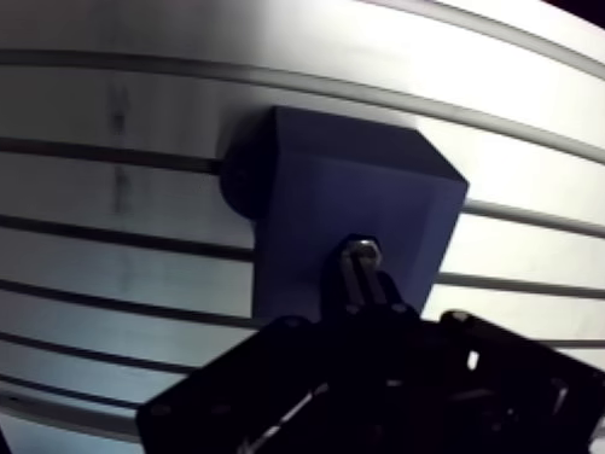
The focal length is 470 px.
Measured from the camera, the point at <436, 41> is 21.0 centimeters away.
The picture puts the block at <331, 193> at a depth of 16.8 centimeters.
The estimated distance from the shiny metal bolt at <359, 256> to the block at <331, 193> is 2.6 centimeters.
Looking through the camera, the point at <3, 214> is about 23.4 centimeters away.
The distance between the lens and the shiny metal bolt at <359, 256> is 17.5 centimeters.
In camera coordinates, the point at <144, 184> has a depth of 23.5 centimeters.
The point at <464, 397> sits 8.9 centimeters from the camera.
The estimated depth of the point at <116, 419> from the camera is 32.5 centimeters.
